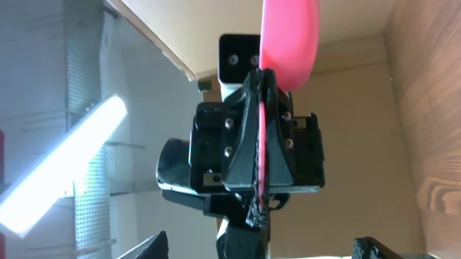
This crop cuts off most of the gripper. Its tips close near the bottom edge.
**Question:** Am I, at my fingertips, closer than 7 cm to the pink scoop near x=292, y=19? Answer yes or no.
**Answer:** no

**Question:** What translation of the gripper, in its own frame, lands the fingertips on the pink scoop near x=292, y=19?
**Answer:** right: 1.4 cm, then up: 7.5 cm, then forward: 8.6 cm

